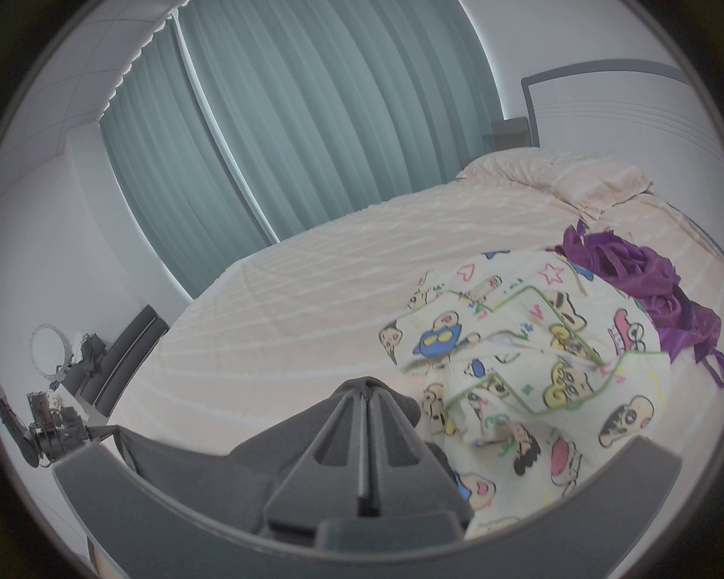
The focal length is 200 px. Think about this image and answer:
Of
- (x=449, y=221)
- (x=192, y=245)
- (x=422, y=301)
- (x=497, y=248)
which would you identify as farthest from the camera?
(x=192, y=245)

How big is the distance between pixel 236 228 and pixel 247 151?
617 mm

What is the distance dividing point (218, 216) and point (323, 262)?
4.602 feet

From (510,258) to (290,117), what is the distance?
1.402 m

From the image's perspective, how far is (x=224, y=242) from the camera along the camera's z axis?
147.6 centimetres

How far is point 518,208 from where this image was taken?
39.1 cm

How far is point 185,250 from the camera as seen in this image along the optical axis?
5.098 feet

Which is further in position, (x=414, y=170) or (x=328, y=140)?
(x=414, y=170)

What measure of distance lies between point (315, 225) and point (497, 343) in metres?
1.393

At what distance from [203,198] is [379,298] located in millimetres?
1771

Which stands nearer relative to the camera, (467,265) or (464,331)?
(464,331)

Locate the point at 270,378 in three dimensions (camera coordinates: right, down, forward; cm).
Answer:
(-15.0, 14.6, 28.6)

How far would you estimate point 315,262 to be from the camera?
60.3cm

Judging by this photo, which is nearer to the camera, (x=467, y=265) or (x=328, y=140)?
(x=467, y=265)

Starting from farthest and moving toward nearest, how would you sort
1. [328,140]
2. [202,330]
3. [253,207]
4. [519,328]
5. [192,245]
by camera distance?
[192,245]
[253,207]
[328,140]
[202,330]
[519,328]

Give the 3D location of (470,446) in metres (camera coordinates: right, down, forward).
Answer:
(0.084, 0.121, 0.114)

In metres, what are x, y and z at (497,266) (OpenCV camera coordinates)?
(0.147, -0.025, 0.185)

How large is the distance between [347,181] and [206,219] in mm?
1262

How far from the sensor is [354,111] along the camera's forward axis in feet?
2.960

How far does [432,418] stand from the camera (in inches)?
6.22

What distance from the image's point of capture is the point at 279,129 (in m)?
0.966

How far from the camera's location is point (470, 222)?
436 mm

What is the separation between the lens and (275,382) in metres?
0.276
